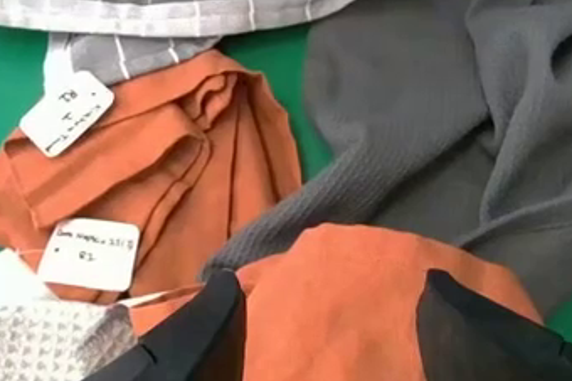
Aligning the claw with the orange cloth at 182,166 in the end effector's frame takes 2.5 in to the left and 1.0 in down.
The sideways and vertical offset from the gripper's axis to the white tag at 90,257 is 4.3 in to the left and 2.6 in down.
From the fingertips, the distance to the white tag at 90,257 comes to 8.1 in.
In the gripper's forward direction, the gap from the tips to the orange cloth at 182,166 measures 7.5 in.
